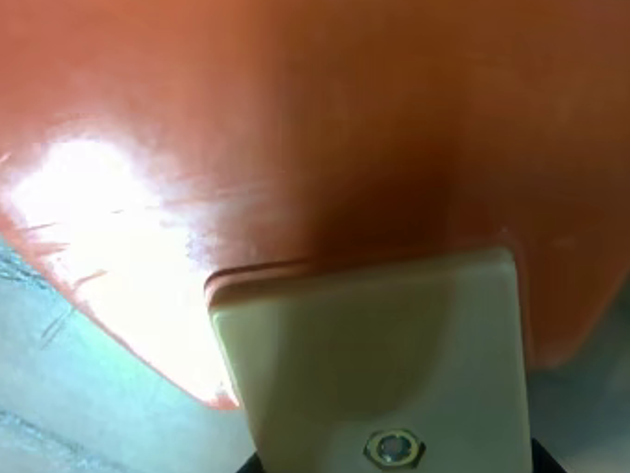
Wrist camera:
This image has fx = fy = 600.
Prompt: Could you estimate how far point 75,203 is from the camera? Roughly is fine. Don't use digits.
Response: Eight centimetres

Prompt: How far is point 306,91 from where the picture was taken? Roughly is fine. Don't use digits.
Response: Seven centimetres

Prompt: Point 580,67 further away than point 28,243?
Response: No

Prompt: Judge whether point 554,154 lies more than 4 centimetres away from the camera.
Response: Yes

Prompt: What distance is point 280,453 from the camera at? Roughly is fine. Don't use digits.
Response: Seven centimetres

